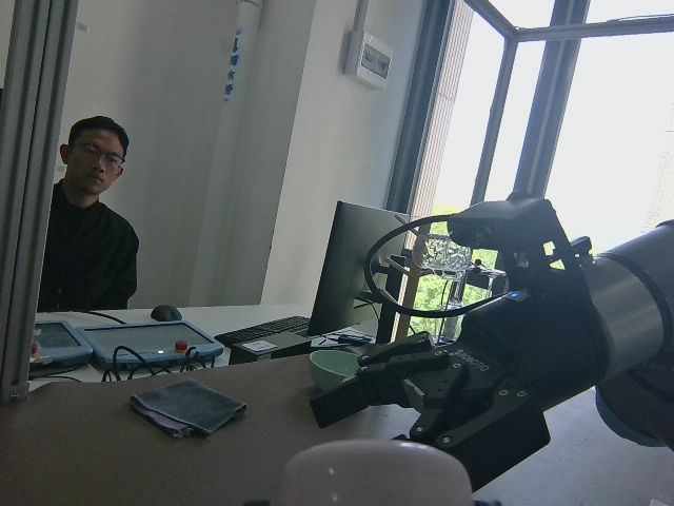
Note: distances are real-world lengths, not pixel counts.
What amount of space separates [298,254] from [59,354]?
1.846 meters

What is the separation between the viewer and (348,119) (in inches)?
113.00

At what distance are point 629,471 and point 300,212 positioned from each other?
214.0cm

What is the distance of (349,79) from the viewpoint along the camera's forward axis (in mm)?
2800

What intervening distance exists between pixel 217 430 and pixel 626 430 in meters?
0.501

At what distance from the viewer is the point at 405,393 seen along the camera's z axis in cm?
34.2

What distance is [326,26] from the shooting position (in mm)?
2574

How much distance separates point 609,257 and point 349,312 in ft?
3.137

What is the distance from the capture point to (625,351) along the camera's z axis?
0.305 meters

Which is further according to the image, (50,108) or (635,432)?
(50,108)

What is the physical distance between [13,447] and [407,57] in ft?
10.300

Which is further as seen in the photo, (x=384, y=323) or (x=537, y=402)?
(x=384, y=323)

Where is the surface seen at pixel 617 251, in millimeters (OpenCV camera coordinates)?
(196, -3, 343)

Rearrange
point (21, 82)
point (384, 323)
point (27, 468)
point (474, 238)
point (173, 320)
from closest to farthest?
point (474, 238), point (27, 468), point (21, 82), point (384, 323), point (173, 320)

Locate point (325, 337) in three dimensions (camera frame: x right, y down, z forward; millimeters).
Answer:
(-34, 240, 1433)

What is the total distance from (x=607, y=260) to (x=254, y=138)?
2518 mm

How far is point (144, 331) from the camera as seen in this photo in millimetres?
1253

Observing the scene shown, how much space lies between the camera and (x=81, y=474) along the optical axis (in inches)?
20.80

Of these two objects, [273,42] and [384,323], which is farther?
[273,42]

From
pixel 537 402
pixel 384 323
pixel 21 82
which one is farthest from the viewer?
pixel 384 323

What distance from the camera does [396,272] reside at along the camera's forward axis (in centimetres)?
131.3

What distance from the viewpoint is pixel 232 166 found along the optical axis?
2780mm

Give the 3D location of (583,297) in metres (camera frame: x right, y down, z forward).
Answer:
(0.153, 0.026, 0.304)
